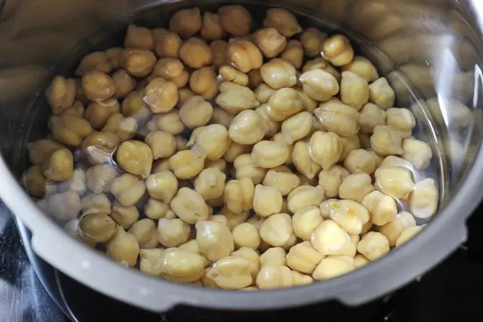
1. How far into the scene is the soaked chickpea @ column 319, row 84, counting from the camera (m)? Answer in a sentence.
It's 0.358 metres away.
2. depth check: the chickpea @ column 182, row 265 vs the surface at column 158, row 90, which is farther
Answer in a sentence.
The surface at column 158, row 90 is farther.
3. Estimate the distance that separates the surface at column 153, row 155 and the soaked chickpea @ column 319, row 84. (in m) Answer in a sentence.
They're about 0.069 metres apart.
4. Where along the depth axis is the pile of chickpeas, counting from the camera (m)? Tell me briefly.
Depth: 0.357 metres.
